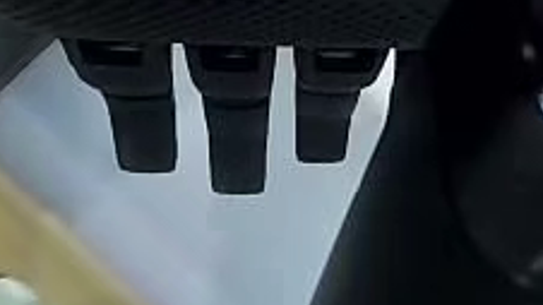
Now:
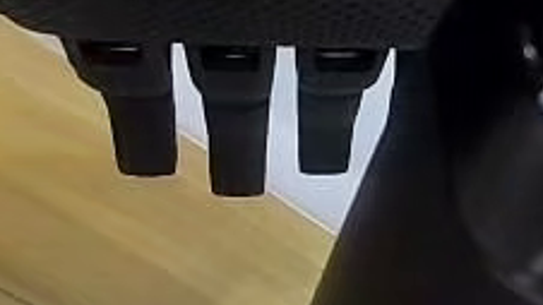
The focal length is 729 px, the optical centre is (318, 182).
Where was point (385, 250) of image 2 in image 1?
on the gripper
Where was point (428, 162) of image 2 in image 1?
on the gripper
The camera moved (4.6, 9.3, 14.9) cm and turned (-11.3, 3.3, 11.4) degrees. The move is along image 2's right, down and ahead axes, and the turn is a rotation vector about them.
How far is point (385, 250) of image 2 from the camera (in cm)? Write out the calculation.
Same point in image 1: it moves with the camera, so can't triangulate
Depth ~ 6.5 cm
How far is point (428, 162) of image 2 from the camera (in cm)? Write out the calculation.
Same point in image 1: it moves with the camera, so can't triangulate
Depth ~ 6.1 cm
